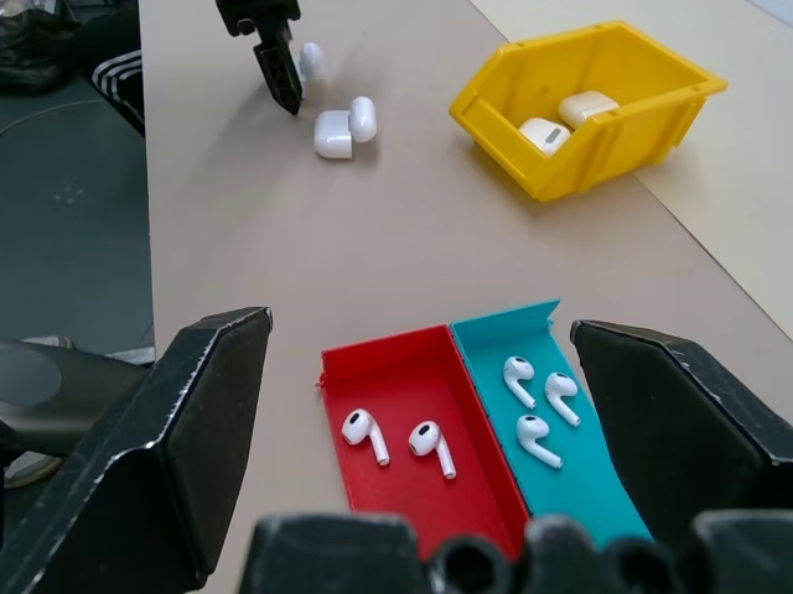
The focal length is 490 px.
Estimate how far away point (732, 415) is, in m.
0.061
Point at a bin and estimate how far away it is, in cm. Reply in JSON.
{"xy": [552, 73], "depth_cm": 41.8}
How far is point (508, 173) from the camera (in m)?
0.404
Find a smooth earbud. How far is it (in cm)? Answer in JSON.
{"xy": [359, 426], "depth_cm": 25.2}
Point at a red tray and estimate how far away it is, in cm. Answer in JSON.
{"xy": [409, 378], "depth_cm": 28.1}
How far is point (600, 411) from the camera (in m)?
0.094
